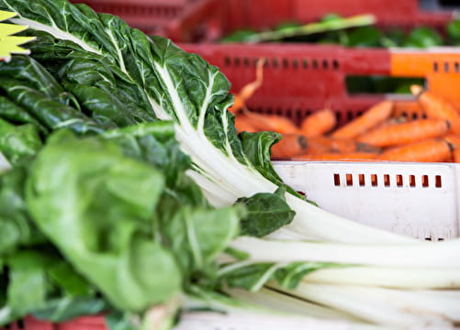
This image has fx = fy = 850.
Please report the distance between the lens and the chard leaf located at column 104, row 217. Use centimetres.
Estimated at 94.3 centimetres.
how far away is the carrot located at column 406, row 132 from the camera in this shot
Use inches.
Depth: 67.0 inches.
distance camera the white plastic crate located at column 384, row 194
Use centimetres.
It's 131.1 centimetres away.
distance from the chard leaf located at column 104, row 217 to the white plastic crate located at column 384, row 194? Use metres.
Estimated: 0.526 metres.
